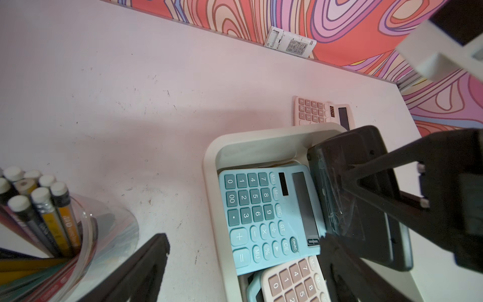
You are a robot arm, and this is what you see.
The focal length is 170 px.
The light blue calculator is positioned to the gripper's right.
